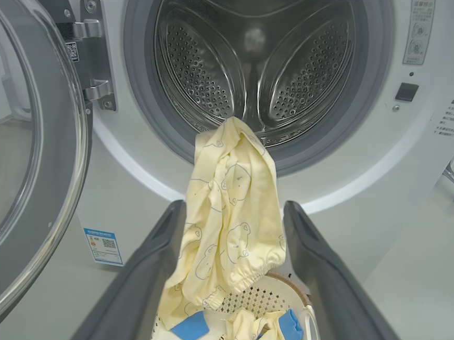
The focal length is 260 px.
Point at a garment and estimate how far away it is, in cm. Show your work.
Pixel: (232, 242)
Edge pixels: (216, 308), (254, 134)
Size in pixels = √((254 - 216)² + (308 - 134)²) = 178 px
Physical size ≈ 30.5 cm
Depth = focal length × physical size / size in pixels = 260 × 30.5 / 178 = 44.6 cm
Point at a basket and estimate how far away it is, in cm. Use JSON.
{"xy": [274, 294], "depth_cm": 46.2}
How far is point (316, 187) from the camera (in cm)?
40.8
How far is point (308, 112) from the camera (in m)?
0.37
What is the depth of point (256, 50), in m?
0.34
